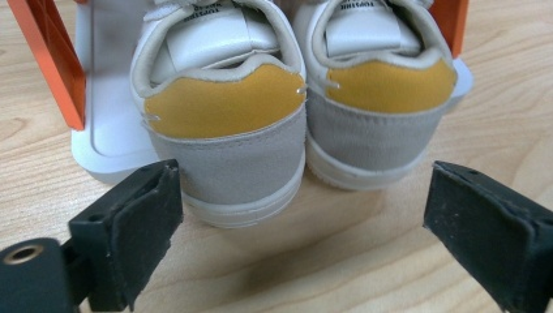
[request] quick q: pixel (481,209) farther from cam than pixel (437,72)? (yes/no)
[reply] no
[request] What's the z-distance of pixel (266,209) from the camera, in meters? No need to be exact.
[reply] 0.12 metres from the camera.
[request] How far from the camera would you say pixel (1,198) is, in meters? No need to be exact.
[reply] The depth is 0.14 metres.
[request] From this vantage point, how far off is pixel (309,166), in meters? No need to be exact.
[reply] The depth is 0.14 metres.
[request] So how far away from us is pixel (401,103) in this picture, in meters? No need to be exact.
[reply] 0.10 metres or so.
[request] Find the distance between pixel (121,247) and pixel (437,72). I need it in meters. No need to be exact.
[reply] Around 0.11 metres, point to point.
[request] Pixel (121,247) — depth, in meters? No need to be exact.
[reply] Close to 0.06 metres.
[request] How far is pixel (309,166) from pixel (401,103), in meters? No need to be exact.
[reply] approx 0.05 metres
